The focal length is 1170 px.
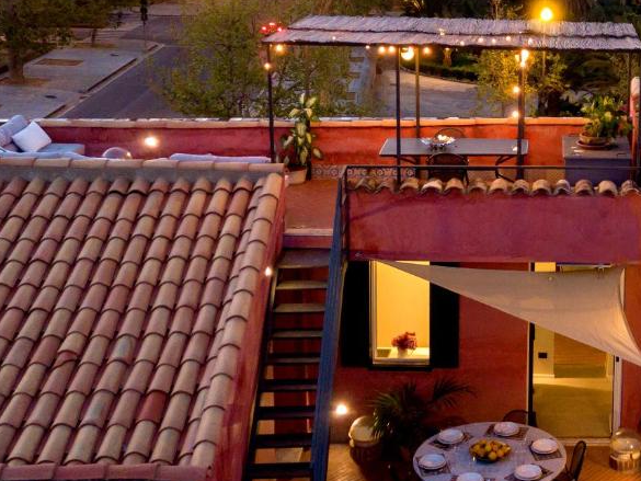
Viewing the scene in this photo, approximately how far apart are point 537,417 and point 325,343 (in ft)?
19.8

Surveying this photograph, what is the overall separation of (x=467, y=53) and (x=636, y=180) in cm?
4030

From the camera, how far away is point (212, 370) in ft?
31.1

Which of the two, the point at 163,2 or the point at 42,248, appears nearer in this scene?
the point at 42,248

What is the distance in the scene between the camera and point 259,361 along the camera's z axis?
11.6 m

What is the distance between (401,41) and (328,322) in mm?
3815

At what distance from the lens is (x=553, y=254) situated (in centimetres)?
1334

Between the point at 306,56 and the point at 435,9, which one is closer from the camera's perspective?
the point at 306,56

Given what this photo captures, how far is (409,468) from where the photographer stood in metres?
14.2

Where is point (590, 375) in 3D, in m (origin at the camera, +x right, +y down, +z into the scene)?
(4.14, 2.07, 17.77)

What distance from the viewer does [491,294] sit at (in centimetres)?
1295

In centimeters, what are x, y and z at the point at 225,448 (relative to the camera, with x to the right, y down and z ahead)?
(-79, 173, 975)

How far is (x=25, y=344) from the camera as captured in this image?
9910 millimetres

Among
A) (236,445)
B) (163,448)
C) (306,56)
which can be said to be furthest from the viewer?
(306,56)

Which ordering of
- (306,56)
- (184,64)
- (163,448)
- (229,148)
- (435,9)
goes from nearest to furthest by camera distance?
(163,448) → (229,148) → (306,56) → (184,64) → (435,9)

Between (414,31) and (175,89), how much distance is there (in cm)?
1647

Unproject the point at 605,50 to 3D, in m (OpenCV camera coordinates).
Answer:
(3.32, -2.21, 13.44)

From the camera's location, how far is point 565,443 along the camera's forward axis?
15.5 meters

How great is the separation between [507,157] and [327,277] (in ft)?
12.0

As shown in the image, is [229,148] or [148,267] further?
[229,148]

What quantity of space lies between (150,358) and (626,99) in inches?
475

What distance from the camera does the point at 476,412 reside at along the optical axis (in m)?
15.8

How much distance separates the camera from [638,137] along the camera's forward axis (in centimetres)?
1343
